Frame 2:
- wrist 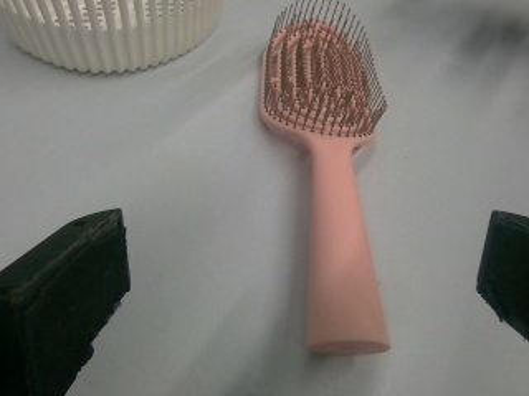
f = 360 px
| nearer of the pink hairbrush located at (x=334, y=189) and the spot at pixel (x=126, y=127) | The pink hairbrush located at (x=334, y=189) |
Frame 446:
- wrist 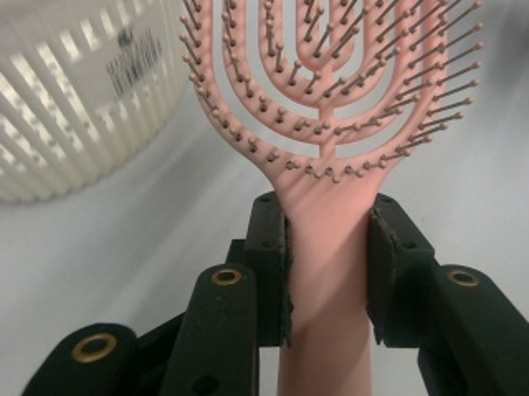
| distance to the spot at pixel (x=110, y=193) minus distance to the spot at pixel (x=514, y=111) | -4.2 centimeters |
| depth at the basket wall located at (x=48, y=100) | 13.7 centimeters |
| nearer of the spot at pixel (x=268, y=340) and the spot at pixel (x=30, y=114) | The spot at pixel (x=268, y=340) |
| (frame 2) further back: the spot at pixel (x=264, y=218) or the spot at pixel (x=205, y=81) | The spot at pixel (x=205, y=81) |
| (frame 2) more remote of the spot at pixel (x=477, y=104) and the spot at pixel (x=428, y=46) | The spot at pixel (x=428, y=46) |
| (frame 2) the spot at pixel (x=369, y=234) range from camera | 18.4 centimeters |
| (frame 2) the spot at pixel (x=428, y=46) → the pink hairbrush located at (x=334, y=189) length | 22.3 centimeters |
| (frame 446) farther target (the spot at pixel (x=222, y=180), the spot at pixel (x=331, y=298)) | The spot at pixel (x=222, y=180) |
